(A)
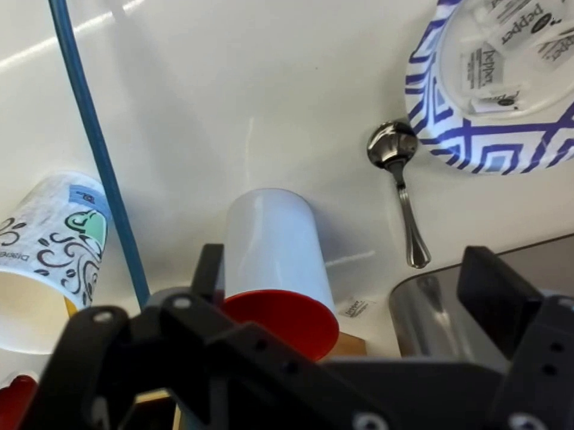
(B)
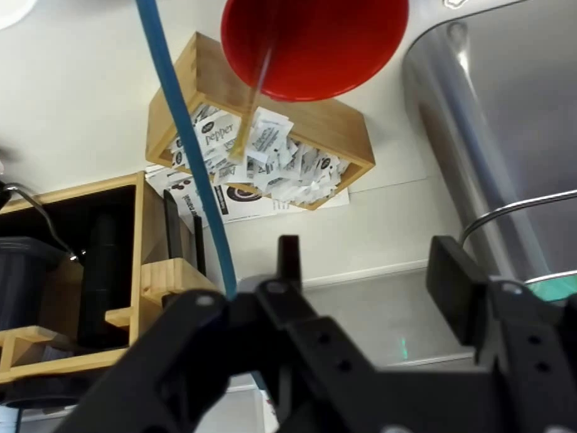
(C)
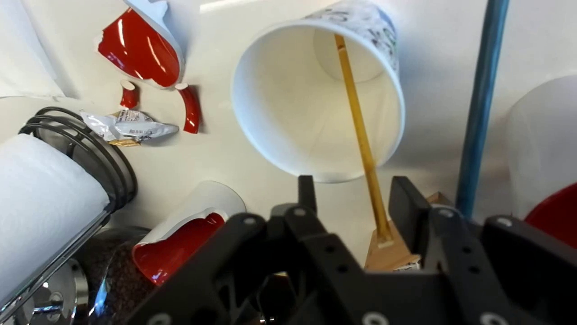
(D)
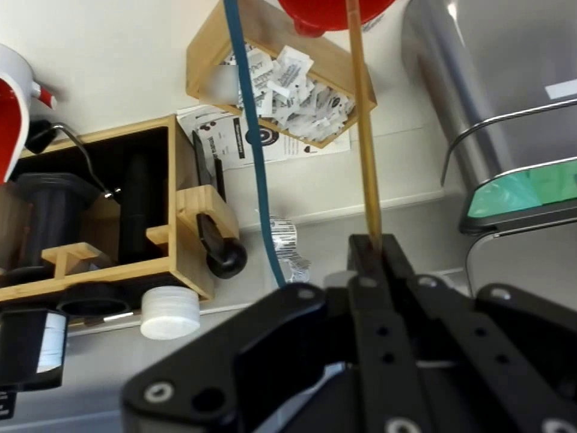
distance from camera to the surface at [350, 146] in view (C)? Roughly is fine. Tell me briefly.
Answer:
197 mm or so.
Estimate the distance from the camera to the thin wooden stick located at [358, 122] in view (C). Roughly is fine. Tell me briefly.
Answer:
I'd say 181 mm.
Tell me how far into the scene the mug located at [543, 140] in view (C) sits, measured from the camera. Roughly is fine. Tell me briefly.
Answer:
Maybe 186 mm.
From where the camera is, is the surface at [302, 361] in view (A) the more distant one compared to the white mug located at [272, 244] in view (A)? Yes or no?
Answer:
no
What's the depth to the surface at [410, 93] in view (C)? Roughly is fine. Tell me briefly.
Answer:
Roughly 259 mm from the viewpoint.
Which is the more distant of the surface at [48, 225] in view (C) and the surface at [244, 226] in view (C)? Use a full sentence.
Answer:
The surface at [48, 225] in view (C) is the more distant one.
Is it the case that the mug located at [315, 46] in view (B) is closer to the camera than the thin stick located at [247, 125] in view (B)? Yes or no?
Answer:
yes
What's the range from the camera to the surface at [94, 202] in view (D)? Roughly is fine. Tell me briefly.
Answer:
Its depth is about 610 mm.
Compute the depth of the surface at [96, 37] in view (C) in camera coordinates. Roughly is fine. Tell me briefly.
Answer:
I'd say 306 mm.
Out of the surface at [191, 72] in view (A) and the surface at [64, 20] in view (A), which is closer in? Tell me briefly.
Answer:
Pretty sure it's the surface at [64, 20] in view (A).
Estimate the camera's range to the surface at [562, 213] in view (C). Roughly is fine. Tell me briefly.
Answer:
Looks like 165 mm.
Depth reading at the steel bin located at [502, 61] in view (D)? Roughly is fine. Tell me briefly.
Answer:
It's about 358 mm away.
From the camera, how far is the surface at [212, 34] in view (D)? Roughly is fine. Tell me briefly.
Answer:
That's 402 mm.
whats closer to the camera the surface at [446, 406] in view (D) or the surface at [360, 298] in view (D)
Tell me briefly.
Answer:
Should be the surface at [446, 406] in view (D).
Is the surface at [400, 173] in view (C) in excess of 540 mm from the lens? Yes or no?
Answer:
no
